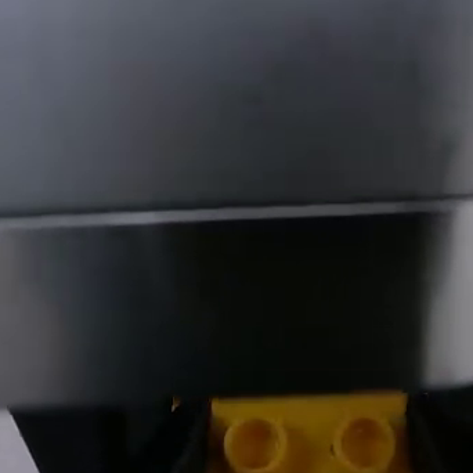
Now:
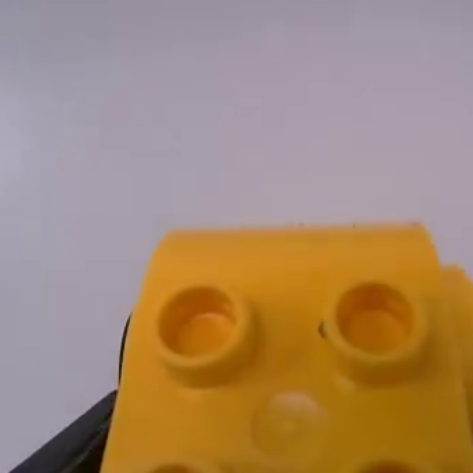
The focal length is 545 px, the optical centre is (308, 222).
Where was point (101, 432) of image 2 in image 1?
on the gripper
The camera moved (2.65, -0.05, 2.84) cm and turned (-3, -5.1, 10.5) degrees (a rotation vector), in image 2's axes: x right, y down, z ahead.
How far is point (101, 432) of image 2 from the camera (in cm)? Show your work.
Same point in image 1: it moves with the camera, so can't triangulate
Depth ≈ 7.8 cm
